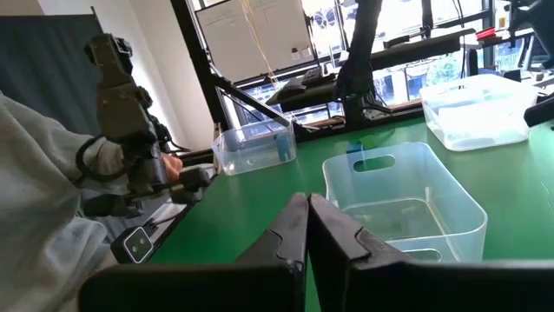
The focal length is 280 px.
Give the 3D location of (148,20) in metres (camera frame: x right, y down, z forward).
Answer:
(-1.415, -1.487, 3.127)

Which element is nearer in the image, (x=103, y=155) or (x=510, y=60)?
(x=103, y=155)

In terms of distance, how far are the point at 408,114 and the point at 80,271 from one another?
72.5 centimetres

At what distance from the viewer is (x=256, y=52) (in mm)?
3130

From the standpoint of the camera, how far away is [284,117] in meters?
0.75

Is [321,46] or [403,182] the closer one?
[403,182]

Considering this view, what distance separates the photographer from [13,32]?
1816 mm

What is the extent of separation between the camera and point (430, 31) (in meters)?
1.01

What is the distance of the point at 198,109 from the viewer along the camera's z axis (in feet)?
11.25

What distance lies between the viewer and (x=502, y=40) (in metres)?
1.91

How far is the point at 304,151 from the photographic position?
0.70m

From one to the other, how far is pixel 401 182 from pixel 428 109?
10.14 inches

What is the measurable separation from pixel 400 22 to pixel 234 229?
3187 mm

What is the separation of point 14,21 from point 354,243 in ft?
8.50

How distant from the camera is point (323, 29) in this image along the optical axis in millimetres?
3083

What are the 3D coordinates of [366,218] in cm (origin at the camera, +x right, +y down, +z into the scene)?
(12.3, 8.5, 38.4)

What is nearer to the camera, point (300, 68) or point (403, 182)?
point (403, 182)
